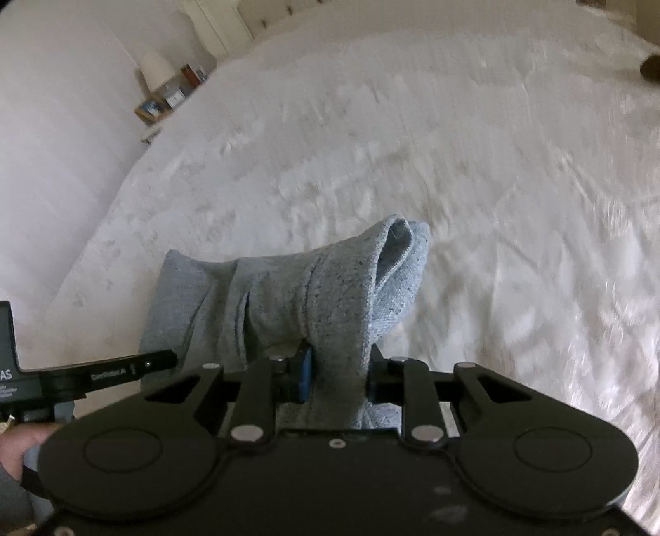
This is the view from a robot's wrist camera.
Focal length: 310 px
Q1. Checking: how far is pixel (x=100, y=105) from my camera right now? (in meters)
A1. About 1.206 meters.

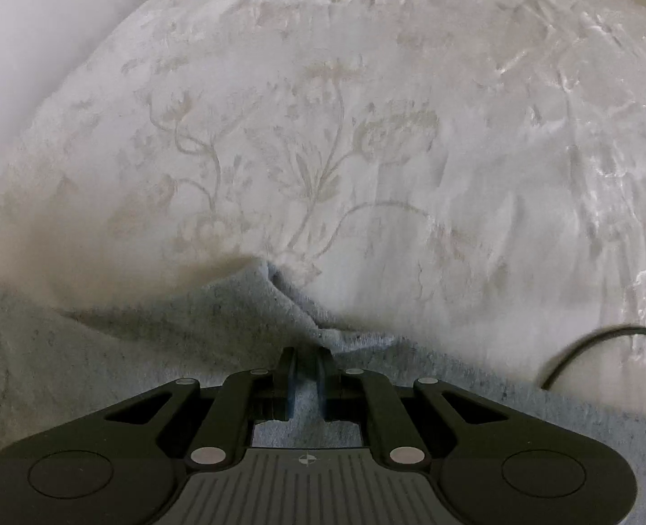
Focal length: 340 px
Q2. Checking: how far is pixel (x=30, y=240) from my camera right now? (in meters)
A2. About 0.218 meters.

